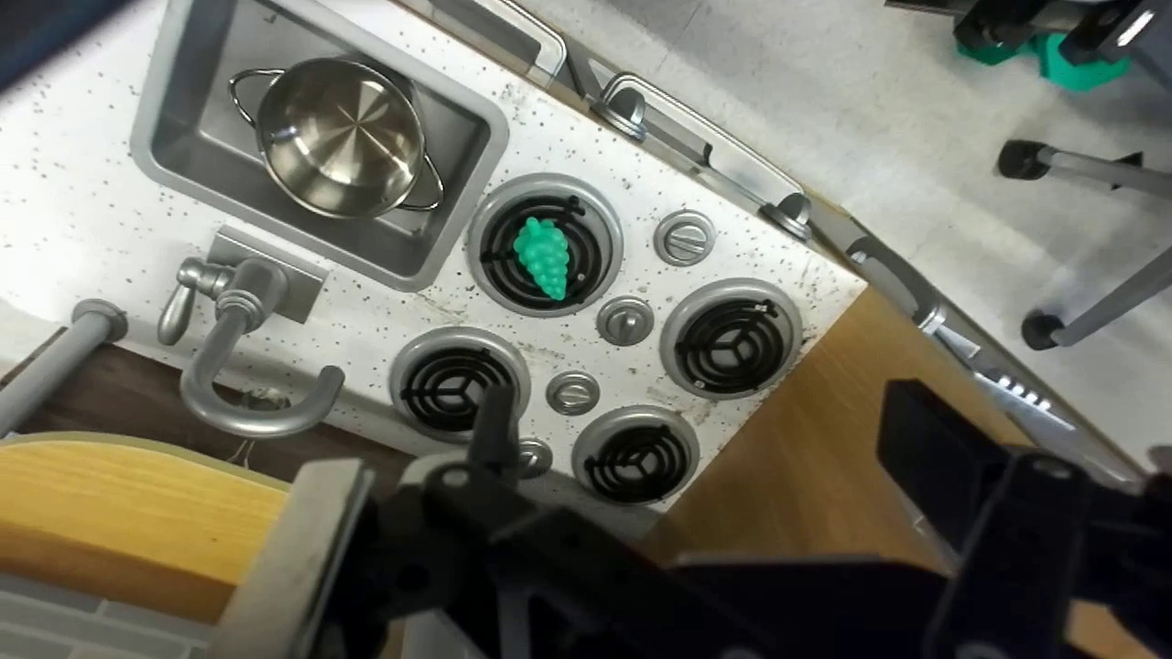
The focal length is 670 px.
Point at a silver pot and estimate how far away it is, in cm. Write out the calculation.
Location: (341, 136)
Edge pixels: (265, 165), (407, 99)
Span in pixels = √((407 − 265)² + (165 − 99)²) = 157 px
Real span ≈ 12.7 cm
Distance from the camera = focal length × real span / span in pixels = 670 × 12.7 / 157 = 54.2 cm
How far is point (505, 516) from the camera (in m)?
0.10
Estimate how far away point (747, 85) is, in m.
1.07
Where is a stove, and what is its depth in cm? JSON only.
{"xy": [559, 343], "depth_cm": 62.4}
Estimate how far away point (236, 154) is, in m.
0.57
